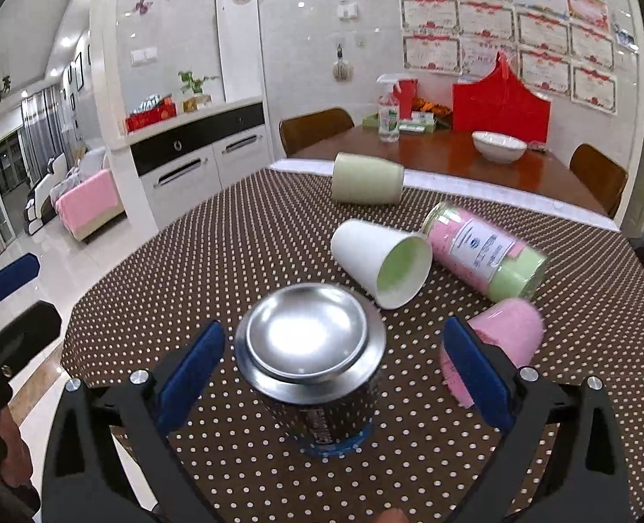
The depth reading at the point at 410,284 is 266 millimeters.
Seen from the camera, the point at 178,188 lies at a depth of 1117 millimeters.
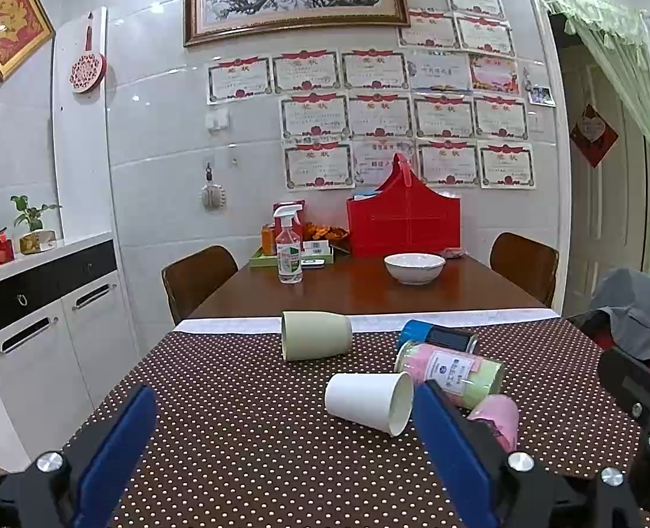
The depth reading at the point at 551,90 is 1317 millimeters.
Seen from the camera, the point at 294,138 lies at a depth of 1426 millimeters.
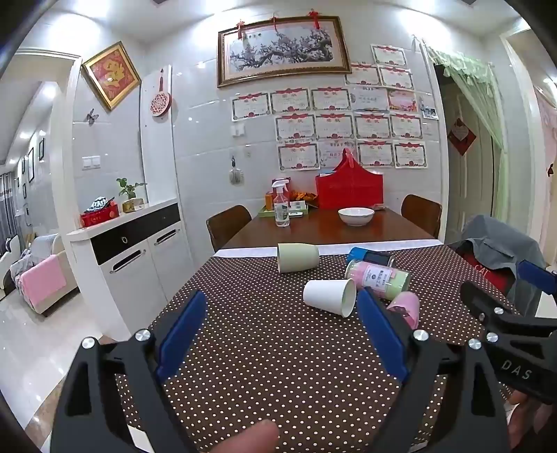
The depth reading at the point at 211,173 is 1508 millimeters.
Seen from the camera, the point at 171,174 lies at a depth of 1524 millimeters.
